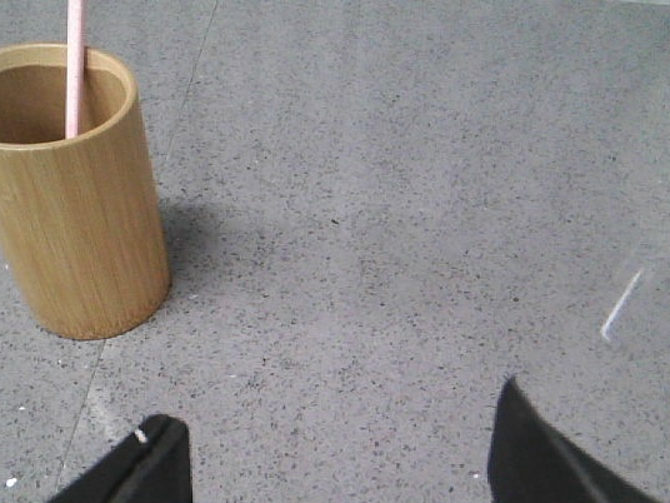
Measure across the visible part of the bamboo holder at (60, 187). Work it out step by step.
True span ~ 14.9 cm
Edge pixels: (7, 47), (145, 319)
Span in pixels = sqrt((145 - 7)**2 + (319 - 47)**2) = 305 px
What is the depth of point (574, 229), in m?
0.42
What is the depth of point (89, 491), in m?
0.09
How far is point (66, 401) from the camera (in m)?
0.32
